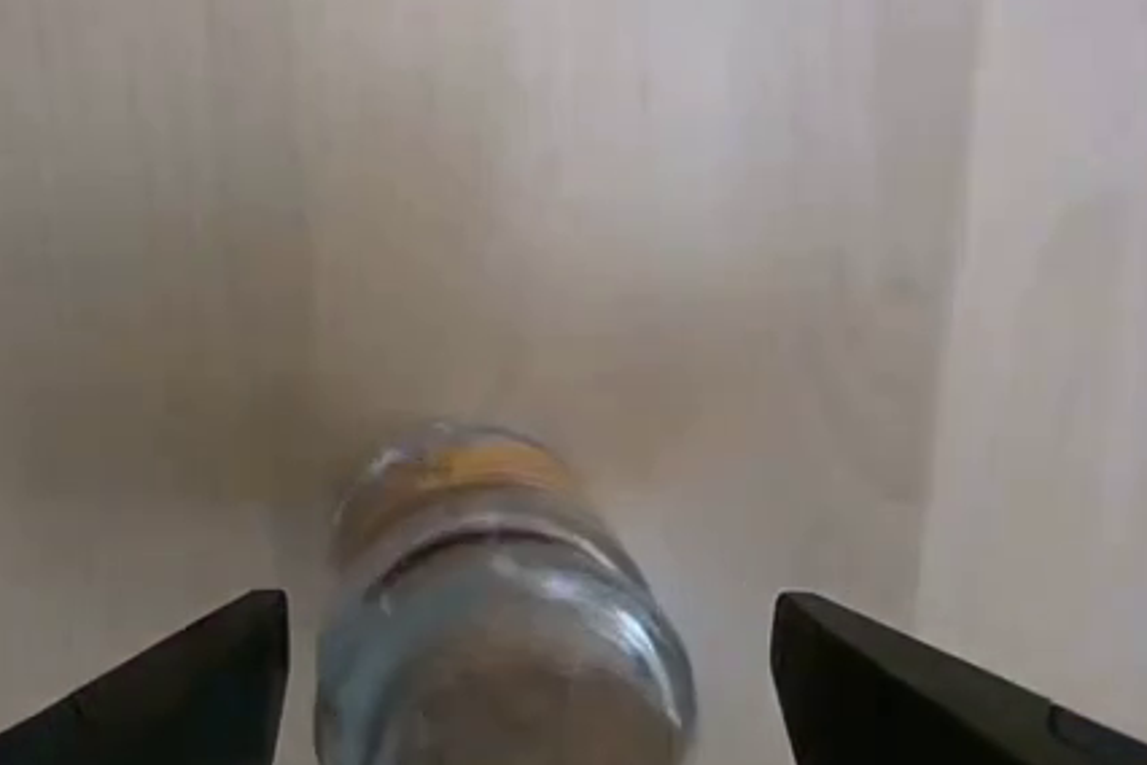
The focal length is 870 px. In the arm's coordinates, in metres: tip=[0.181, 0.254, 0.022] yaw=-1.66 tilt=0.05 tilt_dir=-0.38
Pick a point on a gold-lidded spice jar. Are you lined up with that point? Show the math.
Gold-lidded spice jar: at (507, 685)
Where the gripper would land: (532, 619)
Gap right in the image ≈ -0.006 m
Gap up in the image ≈ 0.008 m (as if seen from straight overhead; perspective puts the point's pixel below the landing spot)
Image right, in the arm's axes = (cos(yaw), sin(yaw)) = (cos(-1.66), sin(-1.66)) = (-0.089, -0.996)
Image up, in the arm's axes = (-sin(yaw), cos(yaw)) = (0.996, -0.089)
Move = gap right · image right + gap up · image up = -0.006 · (-0.089, -0.996) + 0.008 · (0.996, -0.089) = (0.009, 0.005) m
Goal = tip + move = (0.181, 0.254) + (0.009, 0.005) = (0.190, 0.259) m
Length of the move = √(0.009² + 0.005²) = 0.010 m
Lined up (within 0.02 m)? 0.010 < 0.02, so yes
